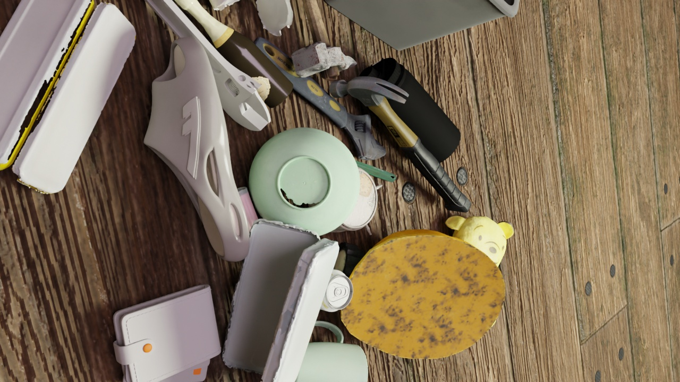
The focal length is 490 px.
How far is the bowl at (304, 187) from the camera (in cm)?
62.7
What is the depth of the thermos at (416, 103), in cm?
78.6
